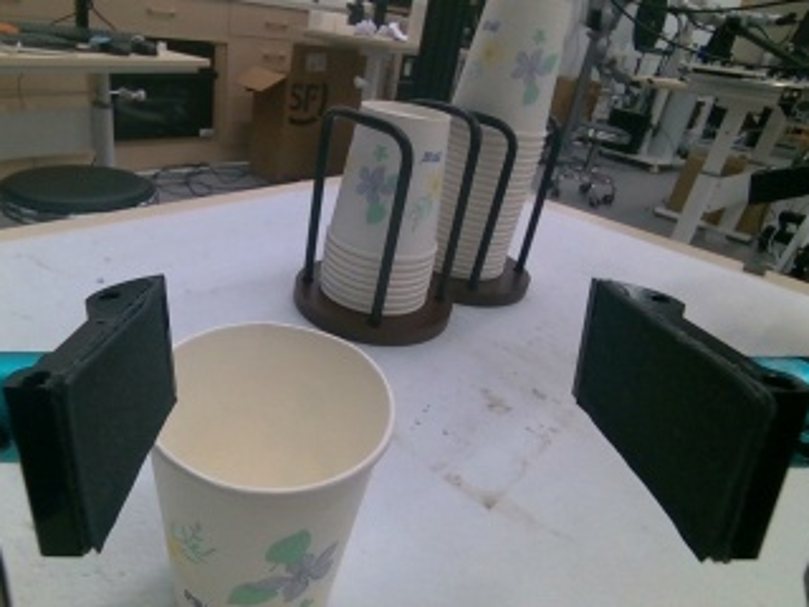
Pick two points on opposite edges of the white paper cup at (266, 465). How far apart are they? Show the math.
True span: about 5.3 cm
Edges: (152, 465), (372, 465)
Span in the image = 372 - 152 = 220 px
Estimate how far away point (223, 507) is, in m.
0.123
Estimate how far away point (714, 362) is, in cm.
7.1
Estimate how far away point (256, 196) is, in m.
0.575
